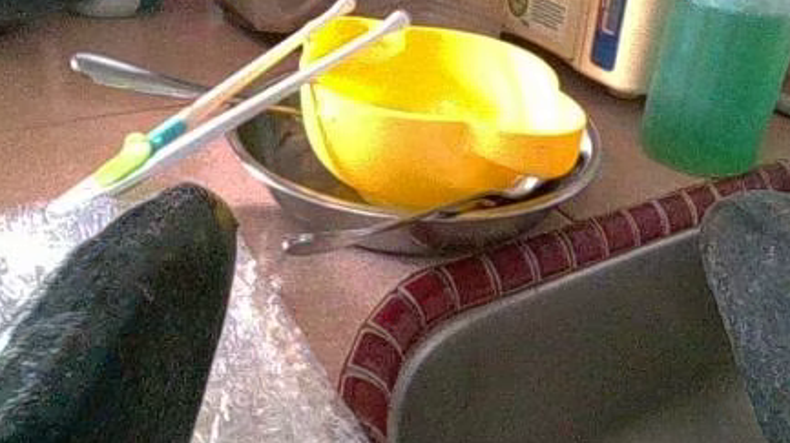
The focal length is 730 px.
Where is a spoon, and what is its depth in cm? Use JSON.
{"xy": [314, 241], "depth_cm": 28.5}
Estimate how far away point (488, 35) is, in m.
0.455
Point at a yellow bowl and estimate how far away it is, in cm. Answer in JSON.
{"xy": [477, 133], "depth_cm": 26.3}
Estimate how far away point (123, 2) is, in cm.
50.5
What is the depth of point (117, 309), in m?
0.067
